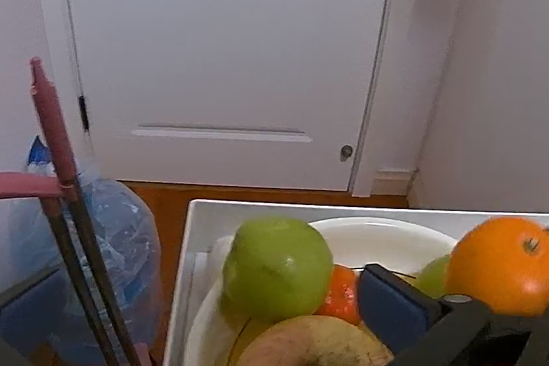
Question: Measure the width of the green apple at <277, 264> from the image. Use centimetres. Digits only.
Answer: 4.8

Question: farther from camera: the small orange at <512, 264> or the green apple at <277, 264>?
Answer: green apple

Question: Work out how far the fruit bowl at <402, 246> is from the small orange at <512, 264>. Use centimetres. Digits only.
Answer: 12.2

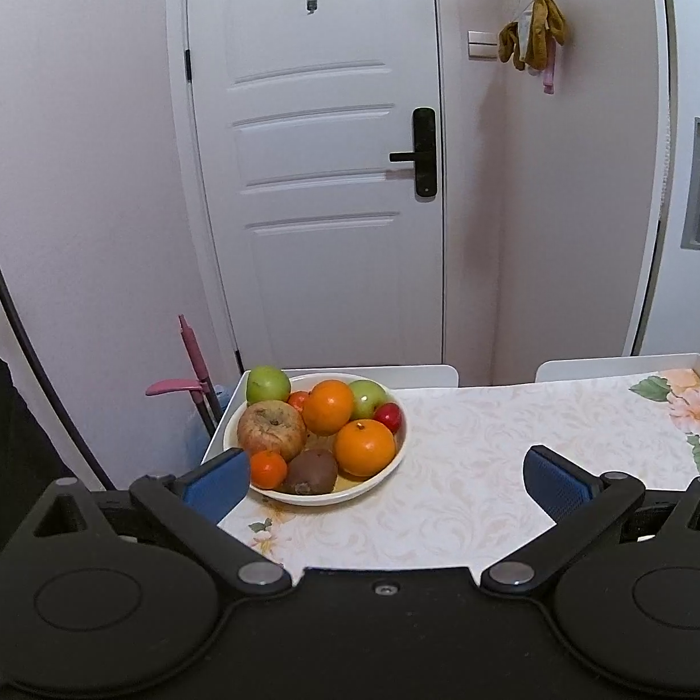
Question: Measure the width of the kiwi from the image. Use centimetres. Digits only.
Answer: 4.6

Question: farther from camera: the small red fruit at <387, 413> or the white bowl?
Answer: small red fruit

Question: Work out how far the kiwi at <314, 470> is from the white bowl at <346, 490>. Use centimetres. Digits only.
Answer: 3.5

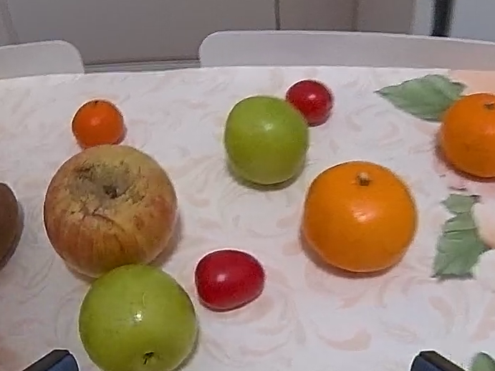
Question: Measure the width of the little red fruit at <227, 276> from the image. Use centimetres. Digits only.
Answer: 3.5

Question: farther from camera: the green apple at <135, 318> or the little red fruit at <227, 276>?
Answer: little red fruit

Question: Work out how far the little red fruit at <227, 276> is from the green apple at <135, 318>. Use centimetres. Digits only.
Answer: 5.7

